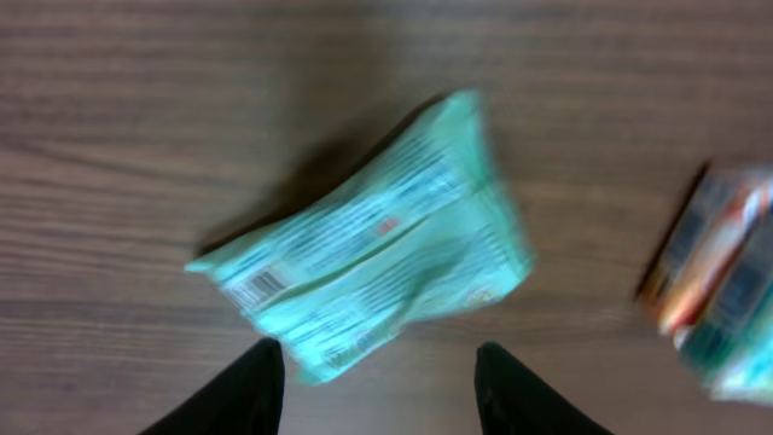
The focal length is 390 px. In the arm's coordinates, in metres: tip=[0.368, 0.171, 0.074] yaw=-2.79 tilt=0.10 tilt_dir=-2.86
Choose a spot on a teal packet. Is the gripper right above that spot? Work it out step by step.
Teal packet: pixel (404, 253)
Where the gripper would land: (367, 237)
Gap right in the image ≈ 0.014 m
Gap up in the image ≈ -0.008 m
Image right, in the arm's axes = (cos(yaw), sin(yaw)) = (cos(-2.79), sin(-2.79)) = (-0.939, -0.344)
Image up, in the arm's axes = (-sin(yaw), cos(yaw)) = (0.344, -0.939)
Move = gap right × image right + gap up × image up = 0.014 × (-0.939, -0.344) + (-0.008) × (0.344, -0.939) = (-0.016, 0.003) m
Goal = tip + move = (0.368, 0.171) + (-0.016, 0.003) = (0.352, 0.174) m
Length of the move = √((-0.016)² + 0.003²) = 0.016 m
Lined up (within 0.02 m)? 0.016 < 0.02, so yes
